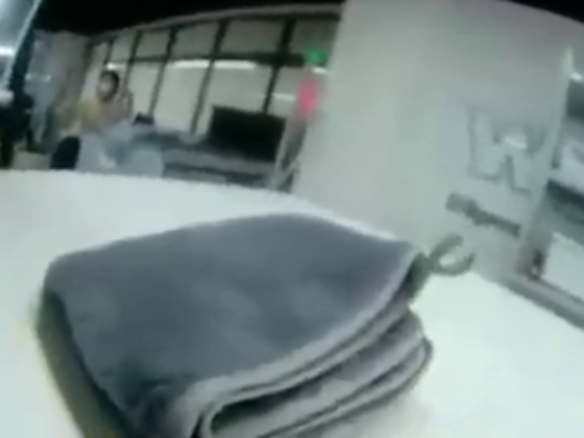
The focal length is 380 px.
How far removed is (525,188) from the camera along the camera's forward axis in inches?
85.12

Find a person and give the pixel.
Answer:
(105, 107)

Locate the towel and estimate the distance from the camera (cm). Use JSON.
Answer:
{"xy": [240, 314], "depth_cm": 16.0}

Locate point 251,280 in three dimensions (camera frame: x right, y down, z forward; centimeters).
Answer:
(-2.0, 3.1, 19.1)

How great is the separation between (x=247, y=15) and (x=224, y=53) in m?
0.536

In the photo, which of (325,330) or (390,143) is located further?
(390,143)

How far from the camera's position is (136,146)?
2218 millimetres

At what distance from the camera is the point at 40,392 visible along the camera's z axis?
130 mm

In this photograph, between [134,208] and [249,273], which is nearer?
[249,273]

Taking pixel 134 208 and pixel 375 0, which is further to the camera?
pixel 375 0

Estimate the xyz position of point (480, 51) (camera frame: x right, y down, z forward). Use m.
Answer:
(1.343, -1.229, 2.300)

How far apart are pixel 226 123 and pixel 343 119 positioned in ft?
5.126

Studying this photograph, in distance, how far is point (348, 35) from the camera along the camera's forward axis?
265.1 centimetres

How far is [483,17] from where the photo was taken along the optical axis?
2.266m

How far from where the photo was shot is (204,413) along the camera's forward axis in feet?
0.328

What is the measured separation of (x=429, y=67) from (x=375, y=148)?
29.14 inches

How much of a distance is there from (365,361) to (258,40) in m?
4.220

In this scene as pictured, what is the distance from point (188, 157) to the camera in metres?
2.396

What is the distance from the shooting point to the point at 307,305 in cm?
18.0
